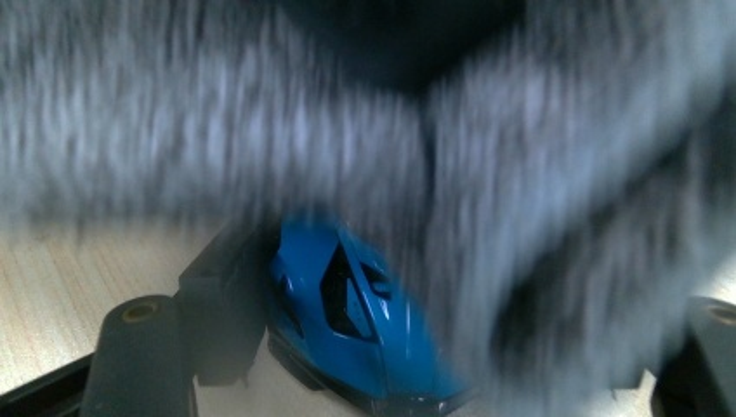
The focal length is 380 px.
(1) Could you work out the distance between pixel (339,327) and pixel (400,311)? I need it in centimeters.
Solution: My estimate is 1.3 centimetres.
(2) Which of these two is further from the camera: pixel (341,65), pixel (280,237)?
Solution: Looks like pixel (280,237).
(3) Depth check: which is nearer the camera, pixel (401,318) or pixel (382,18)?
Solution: Pretty sure it's pixel (382,18).
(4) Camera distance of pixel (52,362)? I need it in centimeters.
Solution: It's 9.6 centimetres away.
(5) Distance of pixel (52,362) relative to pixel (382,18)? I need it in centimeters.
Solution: I get 11.5 centimetres.
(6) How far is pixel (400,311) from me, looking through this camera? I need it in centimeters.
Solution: About 7.7 centimetres.
